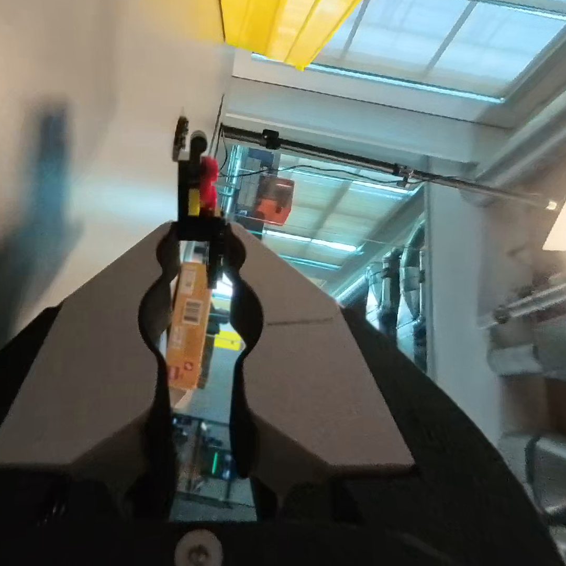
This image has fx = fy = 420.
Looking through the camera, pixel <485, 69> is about 350.7 cm away.
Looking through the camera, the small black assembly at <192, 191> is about 11.8 cm away.
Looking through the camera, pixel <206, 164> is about 11.9 cm away.
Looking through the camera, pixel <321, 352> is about 8.8 cm away.
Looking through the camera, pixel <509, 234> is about 371.5 cm away.
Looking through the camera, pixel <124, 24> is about 12.5 cm away.
